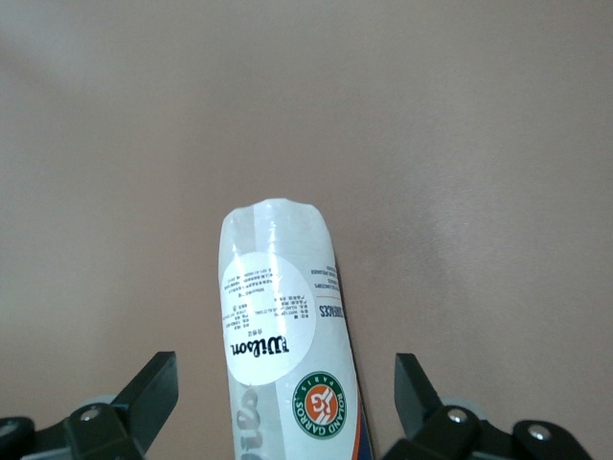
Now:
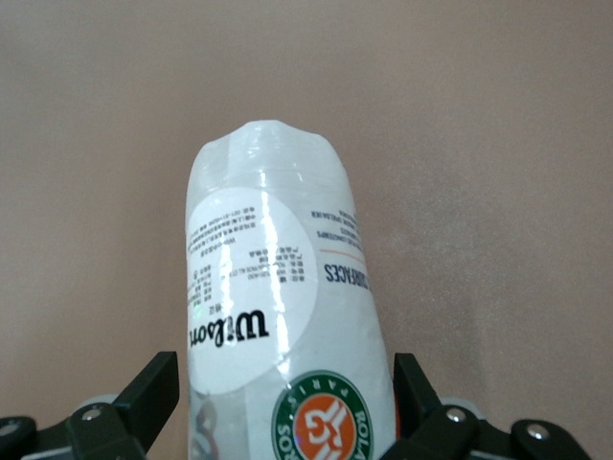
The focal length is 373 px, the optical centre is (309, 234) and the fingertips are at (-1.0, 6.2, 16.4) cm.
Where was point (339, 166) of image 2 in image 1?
[326, 231]
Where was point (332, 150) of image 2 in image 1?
[321, 218]
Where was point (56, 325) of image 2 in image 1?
[119, 314]
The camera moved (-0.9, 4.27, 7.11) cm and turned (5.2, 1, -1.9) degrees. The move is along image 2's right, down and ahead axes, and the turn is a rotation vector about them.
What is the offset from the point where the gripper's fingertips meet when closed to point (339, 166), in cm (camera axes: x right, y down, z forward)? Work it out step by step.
Match in image 1: (326, 231)
Lens distortion: small
Without the rotation = (326, 231) rotated by (-5.2, -1, 1.9) degrees = (319, 265)
Shift in y = 265 - 166 = 99 px
Pixels from centre = 265 - 234 = 31 px
Depth = (focal length × move down - pixels from centre × move ahead) / shift = (373 × 4.27 - 31 × 7.11) / 99 = (1592.71 - 220.41) / 99 = 1372.3 / 99 = 13.9 cm
Right of the camera = (x - centre x) × depth / focal length = (339 - 309) × 13.9 / 373 = 1.1 cm
Down from the camera = (y - centre y) × depth / focal length = (166 - 234) × 13.9 / 373 = -2.5 cm
Offset = (right, down, depth) - fingertips = (1.1, -2.5, 13.9) - (-1.0, 6.2, 16.4) = (2.1, -8.7, -2.5) cm
Between the fingers? no
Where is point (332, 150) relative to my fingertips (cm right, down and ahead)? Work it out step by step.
Match in image 1: (321, 218)
Lens distortion: small
Without the rotation = (321, 218) rotated by (-5.2, -1, 1.9) degrees = (314, 252)
Shift in y = 252 - 150 = 102 px
Pixels from centre = 252 - 234 = 18 px
Depth = (focal length × move down - pixels from centre × move ahead) / shift = (373 × 4.27 - 18 × 7.11) / 102 = (1592.71 - 127.98) / 102 = 1464.73 / 102 = 14.4 cm
Right of the camera = (x - centre x) × depth / focal length = (332 - 309) × 14.4 / 373 = 0.9 cm
Down from the camera = (y - centre y) × depth / focal length = (150 - 234) × 14.4 / 373 = -3.2 cm
Offset = (right, down, depth) - fingertips = (0.9, -3.2, 14.4) - (-1.0, 6.2, 16.4) = (1.9, -9.4, -2.0) cm
Between the fingers? no
